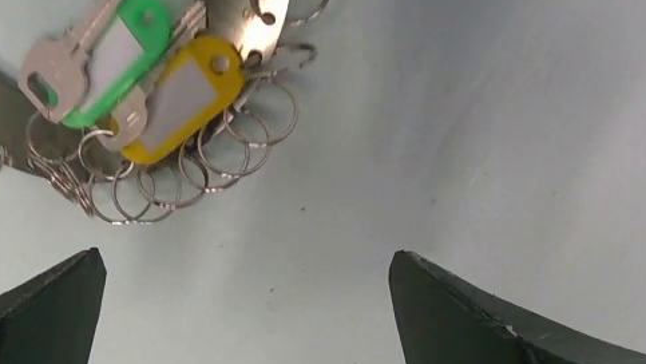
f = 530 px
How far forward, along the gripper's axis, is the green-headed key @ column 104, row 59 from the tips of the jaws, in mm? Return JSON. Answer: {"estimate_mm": 55}
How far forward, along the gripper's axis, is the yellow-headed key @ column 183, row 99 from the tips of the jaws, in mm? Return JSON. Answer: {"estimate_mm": 41}
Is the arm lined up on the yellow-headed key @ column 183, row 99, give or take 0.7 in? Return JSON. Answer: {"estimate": false}
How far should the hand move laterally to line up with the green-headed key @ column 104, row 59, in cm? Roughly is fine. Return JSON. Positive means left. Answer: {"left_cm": 4}
